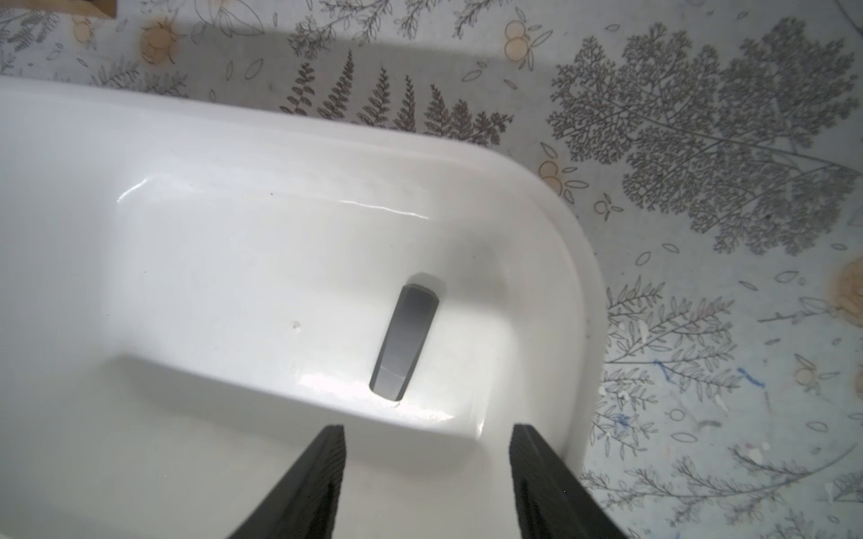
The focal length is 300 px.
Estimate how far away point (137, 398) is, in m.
0.165
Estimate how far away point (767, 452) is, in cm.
14.2
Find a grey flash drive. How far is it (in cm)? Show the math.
Position in the image: (403, 342)
Edge pixels: (383, 397), (423, 286)
Size in the image = sqrt((423 - 383)^2 + (397 - 286)^2) = 118 px
True size: about 5.9 cm
Distance = focal length * true size / size in the image = 300 * 5.9 / 118 = 15.0 cm
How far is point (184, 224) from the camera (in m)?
0.160
